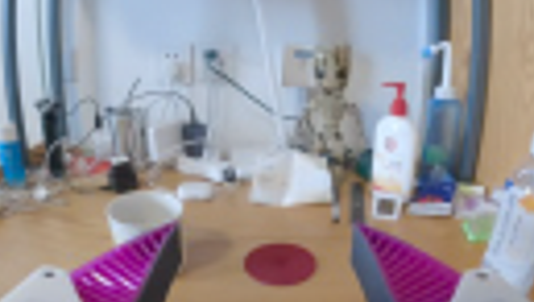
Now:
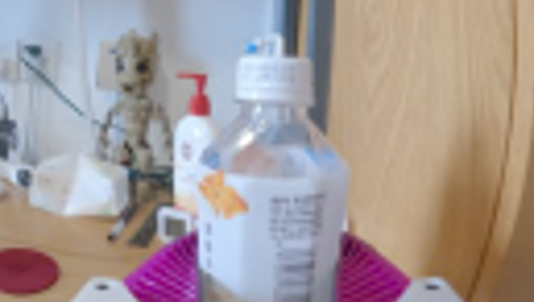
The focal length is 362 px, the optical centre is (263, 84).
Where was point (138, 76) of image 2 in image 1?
[337, 81]
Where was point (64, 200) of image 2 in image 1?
[282, 193]
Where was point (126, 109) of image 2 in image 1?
[324, 107]
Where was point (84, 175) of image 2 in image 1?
[300, 169]
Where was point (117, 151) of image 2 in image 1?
[314, 142]
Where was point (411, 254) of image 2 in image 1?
out of view
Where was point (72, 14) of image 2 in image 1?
[246, 20]
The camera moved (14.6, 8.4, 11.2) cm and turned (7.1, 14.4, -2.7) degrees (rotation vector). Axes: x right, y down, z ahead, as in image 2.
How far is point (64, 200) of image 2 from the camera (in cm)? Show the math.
Same point in image 1: (282, 193)
Lens distortion: too large to triangulate
Depth ≈ 40.5 cm
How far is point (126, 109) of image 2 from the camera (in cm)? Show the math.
Same point in image 1: (324, 107)
Lens distortion: too large to triangulate
Depth ≈ 50.4 cm
